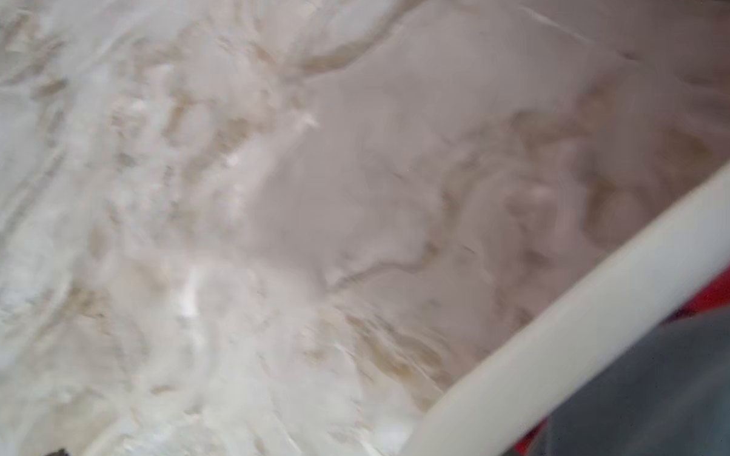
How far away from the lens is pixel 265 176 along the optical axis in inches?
7.90

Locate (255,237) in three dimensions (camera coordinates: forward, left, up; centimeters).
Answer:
(19.3, 5.4, -0.5)

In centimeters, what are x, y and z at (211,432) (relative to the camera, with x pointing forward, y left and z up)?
(17.1, 6.9, -8.6)

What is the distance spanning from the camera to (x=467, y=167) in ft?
0.686

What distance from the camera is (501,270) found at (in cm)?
19.9

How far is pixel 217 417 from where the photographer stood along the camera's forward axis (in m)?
0.173

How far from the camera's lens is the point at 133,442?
0.547 ft

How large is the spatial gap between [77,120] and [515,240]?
0.757ft

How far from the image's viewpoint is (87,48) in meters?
0.210

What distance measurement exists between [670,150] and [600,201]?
3.9cm

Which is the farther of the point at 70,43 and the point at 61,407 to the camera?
the point at 70,43

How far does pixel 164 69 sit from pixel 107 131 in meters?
0.045

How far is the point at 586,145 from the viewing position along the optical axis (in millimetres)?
216

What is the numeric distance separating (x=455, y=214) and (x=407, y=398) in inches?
3.17

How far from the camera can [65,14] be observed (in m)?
0.214

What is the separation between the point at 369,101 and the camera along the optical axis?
0.214 m

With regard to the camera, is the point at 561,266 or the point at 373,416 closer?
the point at 373,416

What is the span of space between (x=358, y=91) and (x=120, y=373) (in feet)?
0.574

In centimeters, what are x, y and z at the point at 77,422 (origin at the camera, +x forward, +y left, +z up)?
(16.6, 13.4, -8.5)

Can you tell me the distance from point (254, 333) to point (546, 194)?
14.7 centimetres

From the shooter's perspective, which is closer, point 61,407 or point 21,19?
point 61,407
